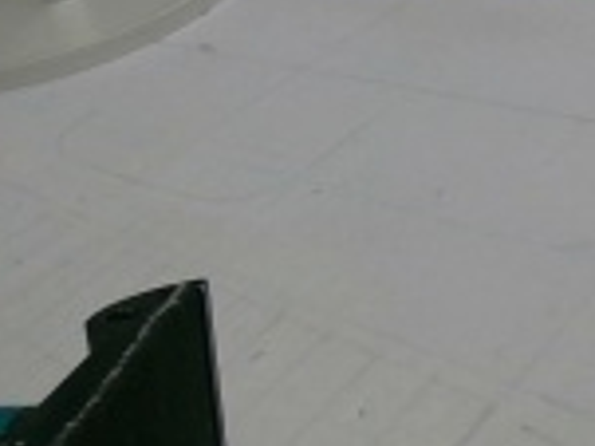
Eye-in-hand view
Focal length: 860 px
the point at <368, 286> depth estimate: 26.1 cm
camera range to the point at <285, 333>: 25.5 cm
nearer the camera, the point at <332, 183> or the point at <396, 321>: the point at <396, 321>
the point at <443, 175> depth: 30.1 cm
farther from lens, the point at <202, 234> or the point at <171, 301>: the point at <202, 234>
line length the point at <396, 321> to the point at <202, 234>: 9.4 cm
